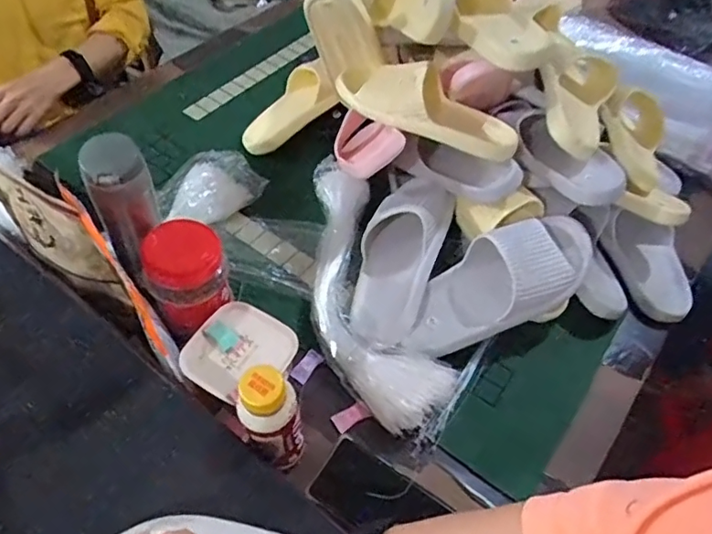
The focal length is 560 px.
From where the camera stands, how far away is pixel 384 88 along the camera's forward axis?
0.722 m

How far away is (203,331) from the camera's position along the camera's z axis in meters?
0.642

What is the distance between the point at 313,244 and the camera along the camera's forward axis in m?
0.813

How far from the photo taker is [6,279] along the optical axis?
622 mm

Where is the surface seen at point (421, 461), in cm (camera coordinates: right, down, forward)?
(7.5, 22.1, 63.6)

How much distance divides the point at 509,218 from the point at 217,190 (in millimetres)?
407

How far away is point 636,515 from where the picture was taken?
0.263 meters

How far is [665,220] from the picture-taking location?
76.7cm

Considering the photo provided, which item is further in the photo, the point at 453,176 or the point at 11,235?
the point at 453,176

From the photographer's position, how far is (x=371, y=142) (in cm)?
75.9

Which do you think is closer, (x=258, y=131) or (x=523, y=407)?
(x=523, y=407)

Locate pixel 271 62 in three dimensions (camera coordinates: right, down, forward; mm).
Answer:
(-164, -399, 1093)

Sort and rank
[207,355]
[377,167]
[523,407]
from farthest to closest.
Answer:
[377,167] → [523,407] → [207,355]

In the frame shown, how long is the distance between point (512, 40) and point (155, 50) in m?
1.167

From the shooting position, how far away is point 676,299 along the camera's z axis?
0.772 m

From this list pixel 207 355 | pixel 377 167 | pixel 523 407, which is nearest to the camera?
pixel 207 355

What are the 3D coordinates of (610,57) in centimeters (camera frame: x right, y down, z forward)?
(52.2, -43.1, 114.9)

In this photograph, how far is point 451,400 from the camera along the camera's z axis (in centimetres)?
65.1

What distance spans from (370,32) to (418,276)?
0.326 metres

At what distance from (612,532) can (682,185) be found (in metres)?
0.797

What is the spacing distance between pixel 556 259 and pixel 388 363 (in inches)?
9.76

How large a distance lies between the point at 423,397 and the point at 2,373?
0.427 metres

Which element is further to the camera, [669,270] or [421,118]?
[669,270]
